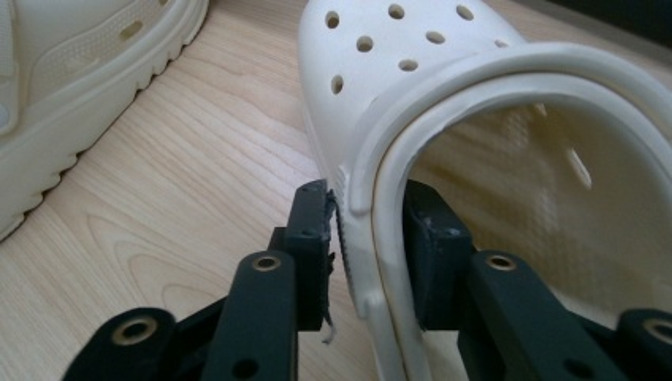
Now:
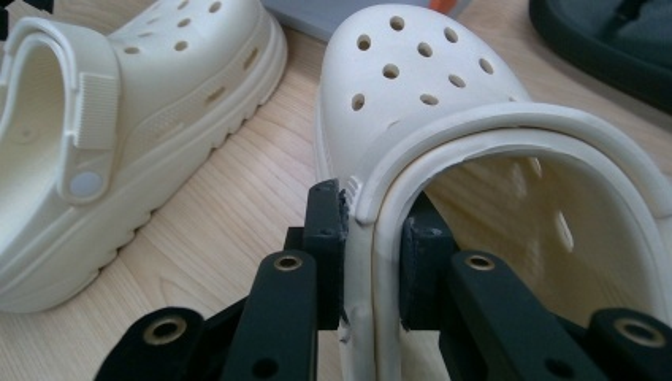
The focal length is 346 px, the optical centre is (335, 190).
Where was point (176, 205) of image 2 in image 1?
[104, 147]
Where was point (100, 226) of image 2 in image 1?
[16, 165]
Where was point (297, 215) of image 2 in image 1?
[222, 139]
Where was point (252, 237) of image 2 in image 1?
[179, 165]
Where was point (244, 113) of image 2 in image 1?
[169, 52]
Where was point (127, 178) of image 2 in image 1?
[41, 114]
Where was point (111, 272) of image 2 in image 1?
[38, 217]
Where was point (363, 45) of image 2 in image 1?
moved
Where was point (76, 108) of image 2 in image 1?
out of view
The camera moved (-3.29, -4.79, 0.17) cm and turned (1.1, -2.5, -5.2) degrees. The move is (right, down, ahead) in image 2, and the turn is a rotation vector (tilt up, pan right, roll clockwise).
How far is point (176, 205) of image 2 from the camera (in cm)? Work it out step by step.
Match in image 1: (104, 147)
Lens distortion: small
Without the rotation = (104, 147) rotated by (-1.1, 2.5, 5.2) degrees = (130, 135)
Shift in y = 135 − 205 = -70 px
Pixels from centre = 135 − 190 = -55 px
Depth = (focal length × move down − pixels from centre × move ahead) / shift = (346 × (-4.79) − (-55) × 0.17) / (-70) = (-1657.34 − (-9.35)) / (-70) = -1647.99 / (-70) = 23.5 cm
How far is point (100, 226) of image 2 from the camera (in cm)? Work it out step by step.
Match in image 1: (16, 165)
Lens distortion: small
Without the rotation = (16, 165) rotated by (-1.1, 2.5, 5.2) degrees = (47, 145)
Shift in y = 145 − 226 = -81 px
Pixels from centre = 145 − 190 = -45 px
Depth = (focal length × move down − pixels from centre × move ahead) / shift = (346 × (-4.79) − (-45) × 0.17) / (-81) = (-1657.34 − (-7.65)) / (-81) = -1649.69 / (-81) = 20.4 cm
